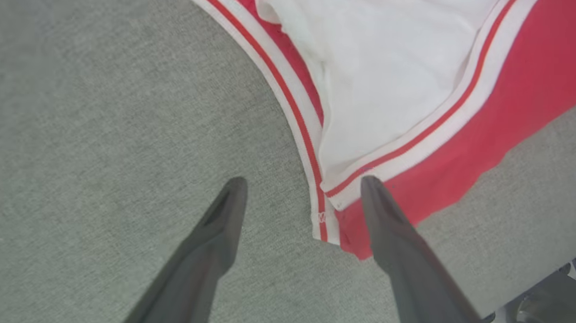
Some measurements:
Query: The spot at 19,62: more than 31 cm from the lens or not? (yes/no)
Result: no
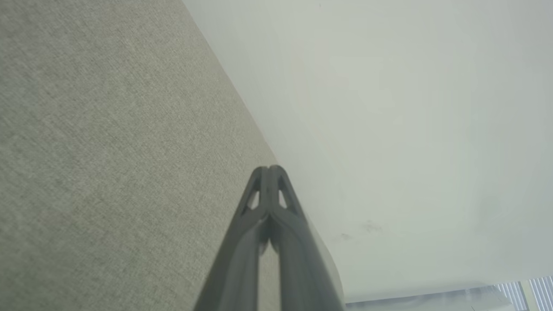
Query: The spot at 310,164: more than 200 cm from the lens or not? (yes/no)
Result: no
